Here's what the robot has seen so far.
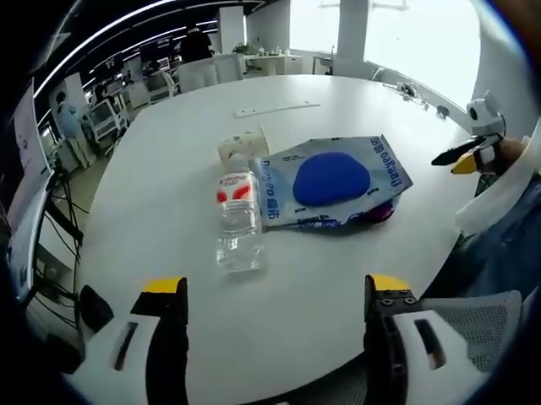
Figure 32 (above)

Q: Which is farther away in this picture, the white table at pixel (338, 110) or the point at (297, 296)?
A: the white table at pixel (338, 110)
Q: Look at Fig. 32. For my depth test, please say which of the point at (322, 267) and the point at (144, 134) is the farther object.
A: the point at (144, 134)
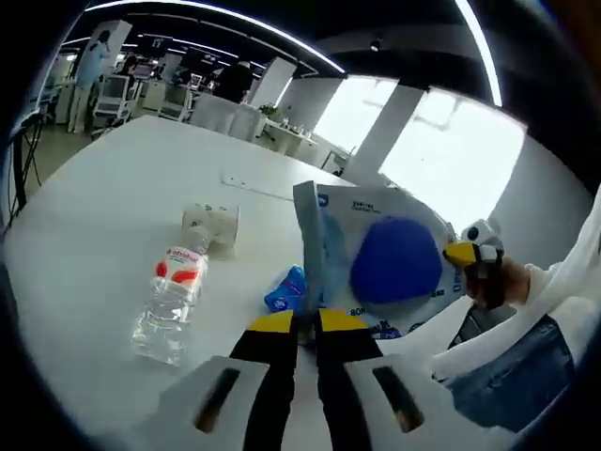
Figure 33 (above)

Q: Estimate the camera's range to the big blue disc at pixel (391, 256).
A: 16.0 centimeters
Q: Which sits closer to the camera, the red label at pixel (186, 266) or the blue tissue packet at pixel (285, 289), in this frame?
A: the red label
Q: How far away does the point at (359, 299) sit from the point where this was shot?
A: 16.0 centimeters
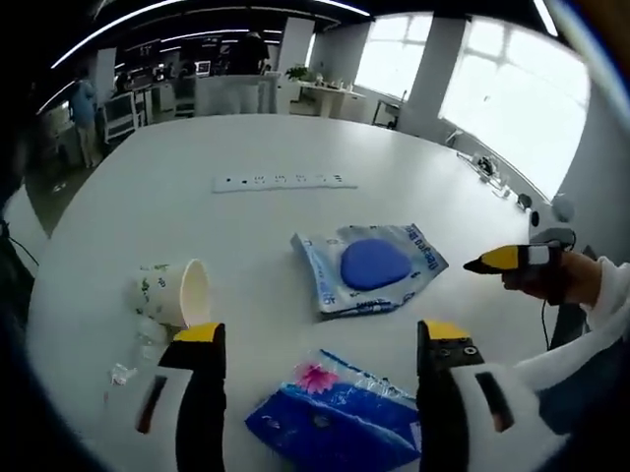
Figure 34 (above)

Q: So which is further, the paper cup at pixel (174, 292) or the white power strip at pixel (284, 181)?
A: the white power strip
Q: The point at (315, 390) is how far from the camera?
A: 13.9 centimeters
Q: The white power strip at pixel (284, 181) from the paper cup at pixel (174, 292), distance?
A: 30.6 centimeters
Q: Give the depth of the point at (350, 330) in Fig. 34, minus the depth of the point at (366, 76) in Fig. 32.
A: -111.0 centimeters
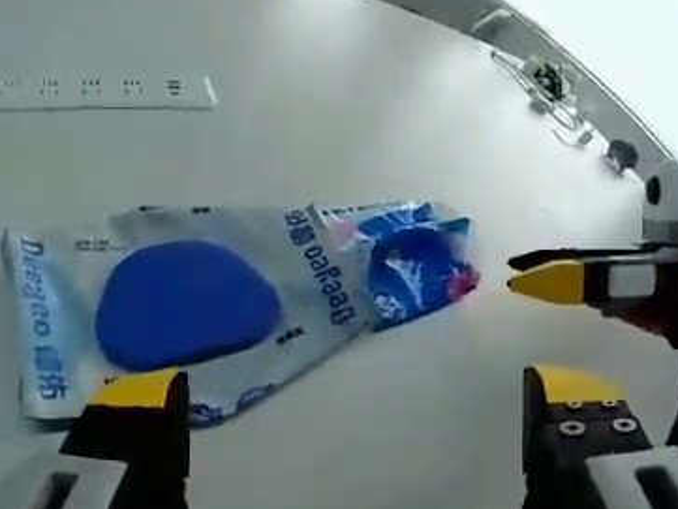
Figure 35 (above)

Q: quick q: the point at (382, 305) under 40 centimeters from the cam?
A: yes
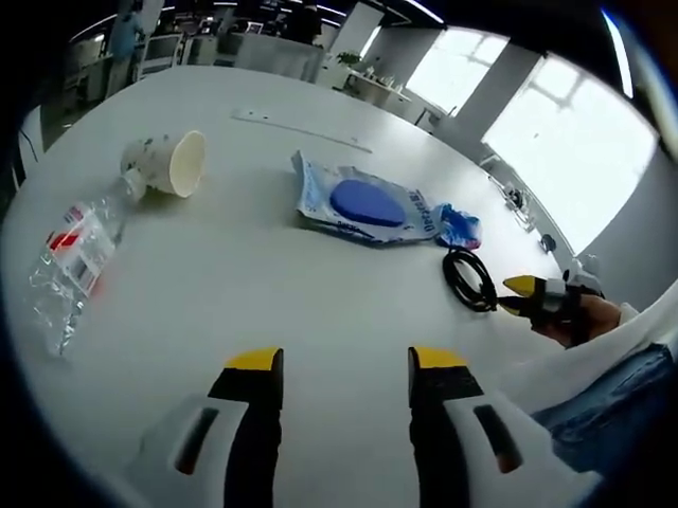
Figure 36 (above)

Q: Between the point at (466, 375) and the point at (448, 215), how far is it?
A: 33.9 centimeters
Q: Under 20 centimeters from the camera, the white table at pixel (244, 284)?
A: yes
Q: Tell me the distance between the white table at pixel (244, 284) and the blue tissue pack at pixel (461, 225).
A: 37.3 centimeters
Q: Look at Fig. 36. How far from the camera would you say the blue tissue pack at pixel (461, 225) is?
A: 37.6 centimeters
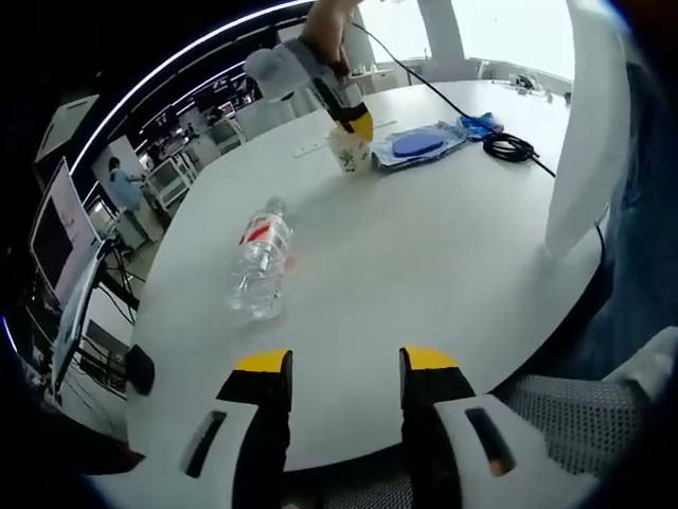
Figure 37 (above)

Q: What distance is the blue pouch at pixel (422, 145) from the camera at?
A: 36.2 centimeters
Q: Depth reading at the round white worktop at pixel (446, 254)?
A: 21.4 centimeters
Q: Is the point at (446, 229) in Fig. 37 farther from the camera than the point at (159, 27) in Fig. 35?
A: no
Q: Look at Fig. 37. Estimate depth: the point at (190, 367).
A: 20.0 centimeters
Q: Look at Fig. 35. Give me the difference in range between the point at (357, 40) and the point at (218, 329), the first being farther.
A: 42.2 centimeters
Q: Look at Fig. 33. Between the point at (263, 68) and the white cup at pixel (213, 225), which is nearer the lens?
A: the white cup at pixel (213, 225)
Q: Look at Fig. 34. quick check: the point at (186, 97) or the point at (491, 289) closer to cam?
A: the point at (491, 289)
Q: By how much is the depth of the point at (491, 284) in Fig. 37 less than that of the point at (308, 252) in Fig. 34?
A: 6.6 centimeters
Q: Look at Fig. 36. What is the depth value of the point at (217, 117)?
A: 30.2 centimeters
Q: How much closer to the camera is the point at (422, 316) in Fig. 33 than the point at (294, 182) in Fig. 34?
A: 23.7 centimeters
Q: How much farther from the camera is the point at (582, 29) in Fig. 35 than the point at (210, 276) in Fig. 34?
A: 143.1 centimeters
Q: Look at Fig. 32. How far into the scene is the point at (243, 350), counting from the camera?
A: 13.7 centimeters
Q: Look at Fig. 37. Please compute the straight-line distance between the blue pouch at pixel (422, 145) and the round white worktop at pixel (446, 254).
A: 25.0 centimeters
